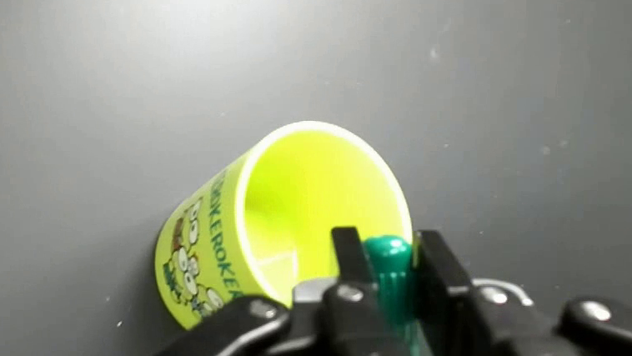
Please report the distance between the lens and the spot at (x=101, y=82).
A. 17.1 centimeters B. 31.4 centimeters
B

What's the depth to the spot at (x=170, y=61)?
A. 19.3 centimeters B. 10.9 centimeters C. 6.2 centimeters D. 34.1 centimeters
D

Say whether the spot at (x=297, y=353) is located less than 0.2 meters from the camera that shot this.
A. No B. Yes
B

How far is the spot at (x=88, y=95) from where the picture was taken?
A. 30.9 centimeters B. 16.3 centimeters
A

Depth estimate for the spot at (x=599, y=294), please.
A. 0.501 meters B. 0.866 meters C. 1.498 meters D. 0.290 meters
A

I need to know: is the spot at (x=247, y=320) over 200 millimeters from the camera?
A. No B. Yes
A

